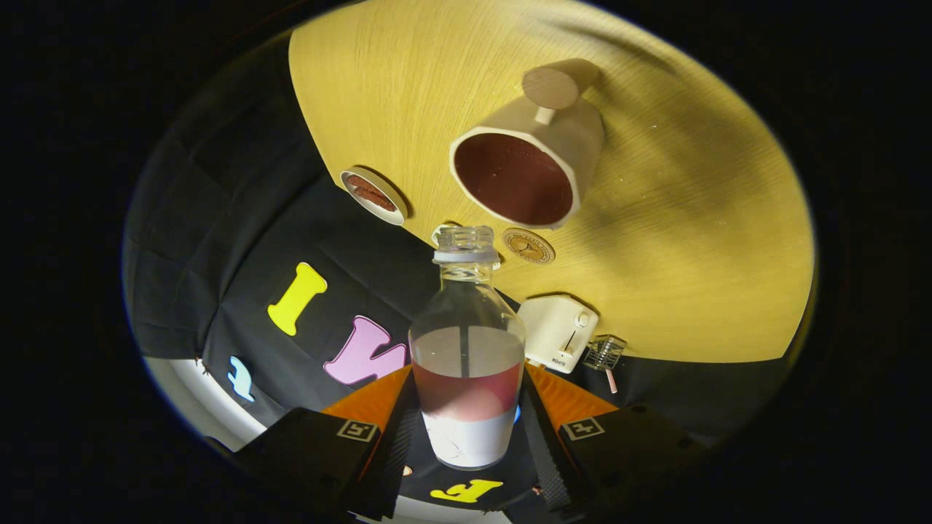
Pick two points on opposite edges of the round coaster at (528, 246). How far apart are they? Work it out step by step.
True size ≈ 10.9 cm
Edges: (502, 236), (555, 256)
Apparent size = √((555 − 502)² + (256 − 236)²) = 57 px
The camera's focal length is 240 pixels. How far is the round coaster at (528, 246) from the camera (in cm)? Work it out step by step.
Distance from the camera = focal length × true size / apparent size = 240 × 10.9 / 57 = 45.9 cm
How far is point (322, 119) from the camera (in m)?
0.33
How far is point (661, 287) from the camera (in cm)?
31.2
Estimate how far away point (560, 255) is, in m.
0.42
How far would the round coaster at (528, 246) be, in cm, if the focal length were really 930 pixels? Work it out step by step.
Distance from the camera = focal length × true size / apparent size = 930 × 10.9 / 57 = 177.8 cm
